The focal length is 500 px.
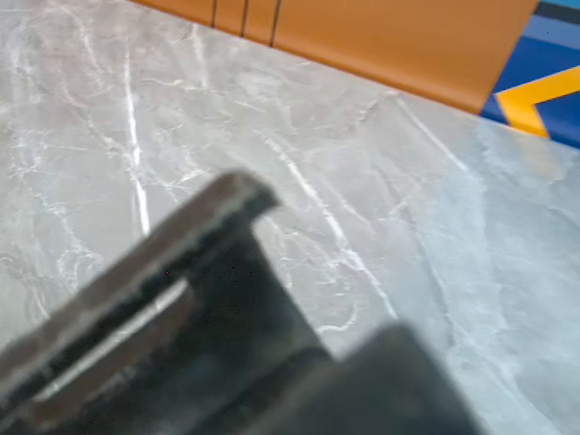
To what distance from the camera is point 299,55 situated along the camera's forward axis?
572mm

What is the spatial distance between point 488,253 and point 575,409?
98 mm

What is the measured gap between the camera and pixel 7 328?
10.22 inches

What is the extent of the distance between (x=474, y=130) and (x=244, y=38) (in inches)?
9.67

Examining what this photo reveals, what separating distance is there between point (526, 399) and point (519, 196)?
0.160 m

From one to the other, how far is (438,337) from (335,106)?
0.712ft

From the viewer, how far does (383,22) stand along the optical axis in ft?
1.712

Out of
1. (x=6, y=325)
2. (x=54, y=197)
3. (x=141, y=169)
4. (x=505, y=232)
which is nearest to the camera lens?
(x=6, y=325)

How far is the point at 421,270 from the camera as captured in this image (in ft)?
1.188

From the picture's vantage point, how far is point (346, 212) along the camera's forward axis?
38.6 centimetres

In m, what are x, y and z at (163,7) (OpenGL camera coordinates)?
(-0.151, 0.237, -0.598)

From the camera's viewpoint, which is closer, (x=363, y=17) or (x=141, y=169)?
(x=141, y=169)

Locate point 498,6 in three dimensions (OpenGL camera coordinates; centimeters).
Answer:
(15.1, 15.6, -48.4)

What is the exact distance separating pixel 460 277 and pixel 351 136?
13.8cm

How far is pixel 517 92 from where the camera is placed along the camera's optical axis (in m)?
0.518

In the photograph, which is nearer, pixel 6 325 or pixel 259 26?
pixel 6 325

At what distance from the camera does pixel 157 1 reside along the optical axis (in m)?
0.596

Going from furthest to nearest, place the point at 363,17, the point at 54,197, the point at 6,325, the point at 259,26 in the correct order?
the point at 259,26
the point at 363,17
the point at 54,197
the point at 6,325

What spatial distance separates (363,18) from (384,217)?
0.724 ft

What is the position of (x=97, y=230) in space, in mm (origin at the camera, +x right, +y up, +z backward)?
(-130, -8, -325)

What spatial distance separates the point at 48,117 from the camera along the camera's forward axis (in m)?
0.397

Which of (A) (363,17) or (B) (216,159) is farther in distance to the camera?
(A) (363,17)

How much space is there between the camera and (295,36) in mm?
560
